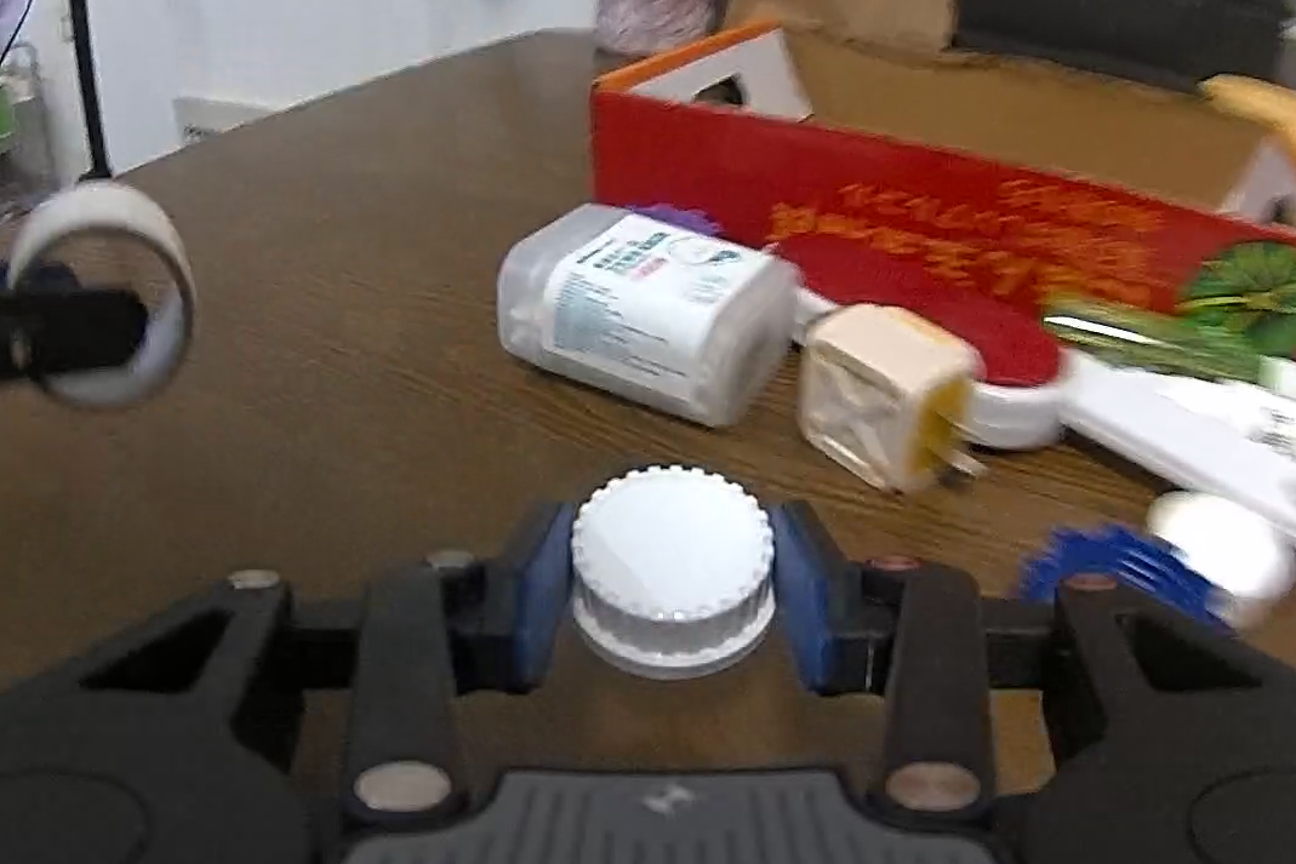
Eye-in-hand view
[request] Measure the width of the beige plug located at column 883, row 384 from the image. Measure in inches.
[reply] 2.0 inches
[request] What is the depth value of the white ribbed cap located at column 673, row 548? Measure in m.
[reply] 0.131 metres
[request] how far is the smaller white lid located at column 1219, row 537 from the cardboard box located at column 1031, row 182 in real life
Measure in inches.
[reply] 6.1 inches
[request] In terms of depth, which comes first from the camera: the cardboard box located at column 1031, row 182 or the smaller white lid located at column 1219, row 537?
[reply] the smaller white lid
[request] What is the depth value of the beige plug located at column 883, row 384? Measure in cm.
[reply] 25.1 centimetres
